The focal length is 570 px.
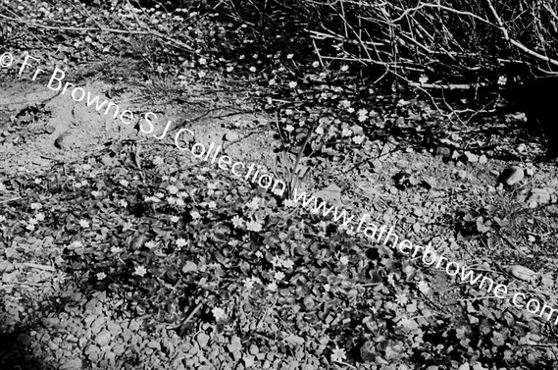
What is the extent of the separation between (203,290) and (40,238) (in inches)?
42.0

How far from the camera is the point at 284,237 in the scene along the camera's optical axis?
3.15 m

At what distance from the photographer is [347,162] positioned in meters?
3.73

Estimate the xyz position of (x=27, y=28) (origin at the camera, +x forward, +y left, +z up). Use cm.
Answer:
(563, 246, 153)

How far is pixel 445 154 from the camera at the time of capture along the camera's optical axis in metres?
3.65

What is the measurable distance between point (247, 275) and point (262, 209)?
51 cm

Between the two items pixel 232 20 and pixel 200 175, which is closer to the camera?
pixel 200 175

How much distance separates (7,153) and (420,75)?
117 inches

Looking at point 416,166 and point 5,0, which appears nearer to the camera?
point 416,166

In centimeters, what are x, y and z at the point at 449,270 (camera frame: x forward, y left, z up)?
(305, -91, -45)

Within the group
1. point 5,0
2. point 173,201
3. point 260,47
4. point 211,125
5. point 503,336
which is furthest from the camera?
point 5,0

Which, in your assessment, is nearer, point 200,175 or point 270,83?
point 200,175

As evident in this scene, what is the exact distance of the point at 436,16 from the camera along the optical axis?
3.76 meters

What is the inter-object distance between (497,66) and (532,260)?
1.36 meters

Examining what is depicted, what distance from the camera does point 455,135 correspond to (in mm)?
3725

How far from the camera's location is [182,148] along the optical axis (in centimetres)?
394

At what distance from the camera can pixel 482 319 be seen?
278cm

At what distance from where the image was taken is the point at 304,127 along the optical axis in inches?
155

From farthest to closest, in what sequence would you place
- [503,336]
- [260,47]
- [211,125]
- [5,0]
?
[5,0] → [260,47] → [211,125] → [503,336]

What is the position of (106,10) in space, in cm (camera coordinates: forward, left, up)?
(619, 186, 188)

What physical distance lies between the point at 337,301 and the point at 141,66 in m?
2.91

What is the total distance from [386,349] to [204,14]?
13.6 feet

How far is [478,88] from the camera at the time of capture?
396 cm
